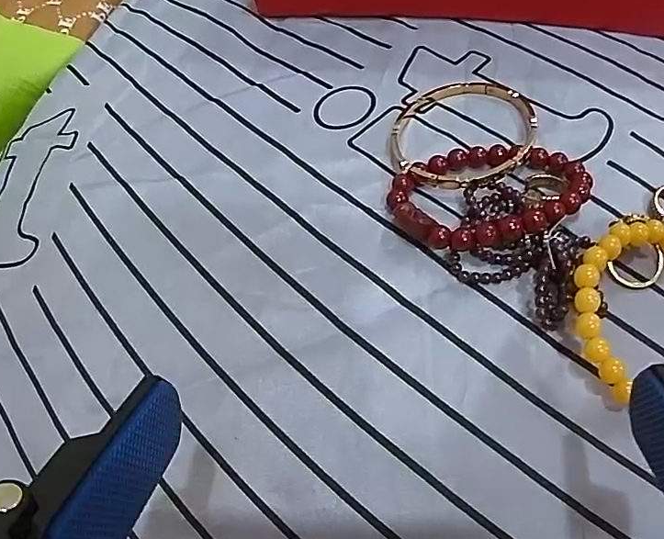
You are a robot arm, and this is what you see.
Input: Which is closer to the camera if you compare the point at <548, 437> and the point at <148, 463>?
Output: point at <148, 463>
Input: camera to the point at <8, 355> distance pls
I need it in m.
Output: 0.187
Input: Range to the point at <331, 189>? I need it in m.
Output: 0.204
